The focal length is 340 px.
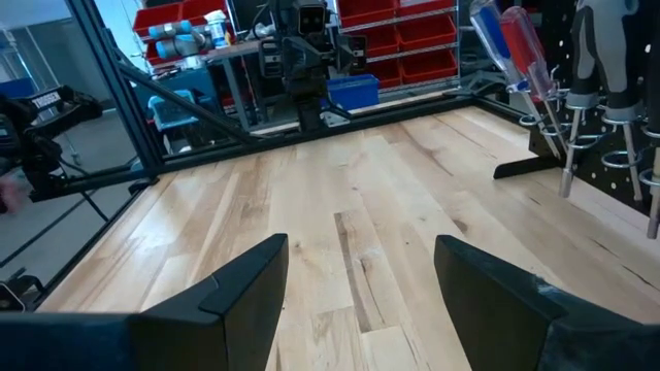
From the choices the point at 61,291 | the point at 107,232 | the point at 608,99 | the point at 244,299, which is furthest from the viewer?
the point at 107,232

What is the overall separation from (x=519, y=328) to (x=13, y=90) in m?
4.50

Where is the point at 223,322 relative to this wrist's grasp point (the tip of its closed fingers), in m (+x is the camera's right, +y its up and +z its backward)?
(-0.029, -0.005, 0.052)

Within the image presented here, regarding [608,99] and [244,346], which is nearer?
[244,346]

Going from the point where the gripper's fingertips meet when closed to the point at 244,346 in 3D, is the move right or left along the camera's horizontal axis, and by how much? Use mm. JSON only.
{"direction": "left", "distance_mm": 29}

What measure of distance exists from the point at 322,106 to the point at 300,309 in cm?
51.4

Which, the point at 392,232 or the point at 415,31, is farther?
the point at 415,31

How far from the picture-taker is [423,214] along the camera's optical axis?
40.4cm

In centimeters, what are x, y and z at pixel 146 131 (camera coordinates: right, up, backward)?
(-38.7, 11.8, -69.3)

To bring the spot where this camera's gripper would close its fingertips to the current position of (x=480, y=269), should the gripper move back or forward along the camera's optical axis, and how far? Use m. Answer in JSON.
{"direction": "back", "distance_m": 0.030}

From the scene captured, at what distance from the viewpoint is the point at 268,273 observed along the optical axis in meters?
0.08

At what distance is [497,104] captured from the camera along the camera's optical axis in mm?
667

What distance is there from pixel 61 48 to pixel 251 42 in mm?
2618

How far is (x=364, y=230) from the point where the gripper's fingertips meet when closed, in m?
0.29

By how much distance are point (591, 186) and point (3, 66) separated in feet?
16.20

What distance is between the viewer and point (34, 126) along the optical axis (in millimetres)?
665

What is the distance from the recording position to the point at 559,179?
1.355 feet

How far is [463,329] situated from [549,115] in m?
0.34

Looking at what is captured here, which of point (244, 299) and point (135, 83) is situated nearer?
point (244, 299)

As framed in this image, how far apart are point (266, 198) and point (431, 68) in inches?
139.97

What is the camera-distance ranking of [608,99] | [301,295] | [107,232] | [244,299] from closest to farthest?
[244,299], [608,99], [301,295], [107,232]

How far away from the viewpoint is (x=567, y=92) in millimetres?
300

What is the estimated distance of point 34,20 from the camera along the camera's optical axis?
3.45m

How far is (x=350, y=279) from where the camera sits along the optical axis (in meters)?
0.33

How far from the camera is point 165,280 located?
383 mm

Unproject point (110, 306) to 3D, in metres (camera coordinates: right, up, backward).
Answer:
(-0.241, -0.130, -0.360)

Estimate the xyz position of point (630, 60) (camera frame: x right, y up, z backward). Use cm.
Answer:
(20.5, 8.7, -22.6)
